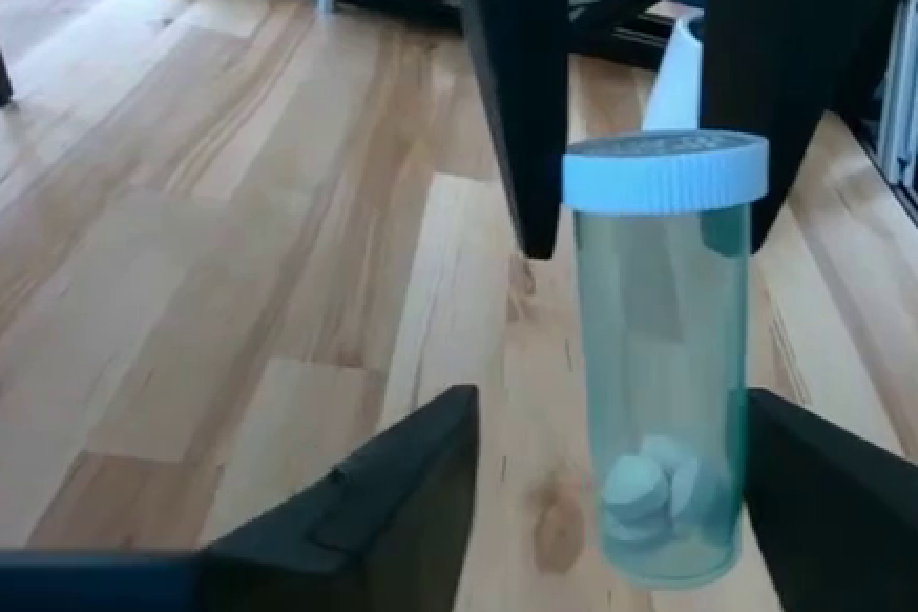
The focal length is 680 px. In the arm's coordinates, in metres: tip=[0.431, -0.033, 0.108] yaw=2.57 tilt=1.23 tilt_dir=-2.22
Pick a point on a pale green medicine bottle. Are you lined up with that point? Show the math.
Pale green medicine bottle: pixel (662, 402)
Where the gripper would land if it went straight down: (620, 420)
Error right in the image ~ -0.001 m
Error up in the image ~ -0.014 m (measured in the arm's xy plane; from this camera angle, the point appears above the landing spot)
Image right, in the arm's axes = (cos(yaw), sin(yaw)) = (cos(2.57), sin(2.57)) = (-0.841, 0.541)
Image up, in the arm's axes = (-sin(yaw), cos(yaw)) = (-0.541, -0.841)
Move = error right * image right + error up * image up = -0.001 * (-0.841, 0.541) + (-0.014) * (-0.541, -0.841) = (0.008, 0.011) m
New position = tip + move = (0.431, -0.033) + (0.008, 0.011) = (0.439, -0.022) m
Length of the move = sqrt(0.008**2 + 0.011**2) = 0.014 m
Lined up (within 0.02 m)? 0.014 < 0.02, so yes
